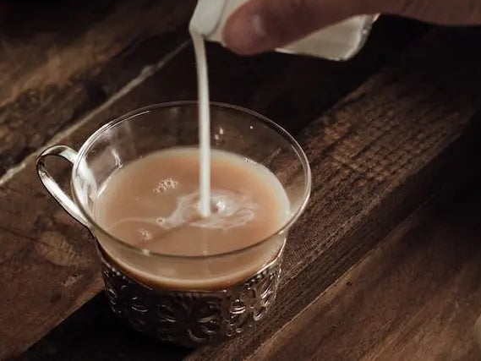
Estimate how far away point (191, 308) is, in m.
0.518
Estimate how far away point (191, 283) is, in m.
0.523
